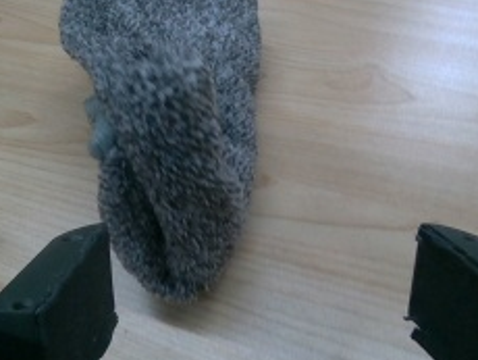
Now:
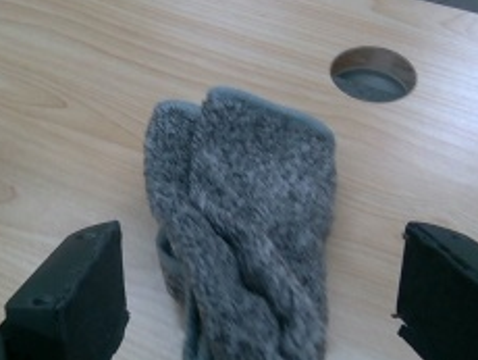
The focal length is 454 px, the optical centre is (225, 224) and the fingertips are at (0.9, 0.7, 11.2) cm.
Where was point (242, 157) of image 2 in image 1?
[158, 7]
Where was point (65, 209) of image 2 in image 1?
[2, 103]
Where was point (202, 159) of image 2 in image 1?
[116, 8]
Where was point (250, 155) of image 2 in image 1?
[166, 5]
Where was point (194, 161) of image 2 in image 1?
[109, 12]
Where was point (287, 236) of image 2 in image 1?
[205, 67]
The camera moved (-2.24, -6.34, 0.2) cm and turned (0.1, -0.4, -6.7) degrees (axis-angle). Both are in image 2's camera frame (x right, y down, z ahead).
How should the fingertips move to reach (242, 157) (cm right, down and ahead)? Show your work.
In image 1: (158, 7)
Lens distortion: small
Without the rotation = (158, 7) rotated by (-0.1, 0.4, 6.7) degrees = (187, 2)
Shift in y = 2 - 157 = -155 px
Pixels from centre = 2 - 224 = -222 px
Depth = (focal length * move down - pixels from centre * move ahead) / shift = (454 * (-6.34) - (-222) * 0.2) / (-155) = (-2878.36 - (-44.4)) / (-155) = -2833.96 / (-155) = 18.3 cm
Right of the camera = (x - centre x) * depth / focal length = (242 - 225) * 18.3 / 454 = 0.7 cm
Down from the camera = (y - centre y) * depth / focal length = (157 - 224) * 18.3 / 454 = -2.7 cm
From the fingertips = (right, down, depth) - fingertips = (0.7, -2.7, 18.3) - (0.9, 0.7, 11.2) = (-0.2, -3.4, 7.1) cm
Is that point where the fingertips would close? no
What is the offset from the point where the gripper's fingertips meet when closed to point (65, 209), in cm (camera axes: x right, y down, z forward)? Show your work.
In image 1: (2, 103)
Lens distortion: small
Without the rotation = (2, 103) rotated by (-0.1, 0.4, 6.7) degrees = (22, 79)
Shift in y = 79 - 209 = -130 px
Pixels from centre = 79 - 224 = -145 px
Depth = (focal length * move down - pixels from centre * move ahead) / shift = (454 * (-6.34) - (-145) * 0.2) / (-130) = (-2878.36 - (-29)) / (-130) = -2849.36 / (-130) = 21.9 cm
Right of the camera = (x - centre x) * depth / focal length = (65 - 225) * 21.9 / 454 = -7.7 cm
Down from the camera = (y - centre y) * depth / focal length = (209 - 224) * 21.9 / 454 = -0.7 cm
From the fingertips = (right, down, depth) - fingertips = (-7.7, -0.7, 21.9) - (0.9, 0.7, 11.2) = (-8.6, -1.4, 10.7) cm
Is that point where the fingertips would close? no
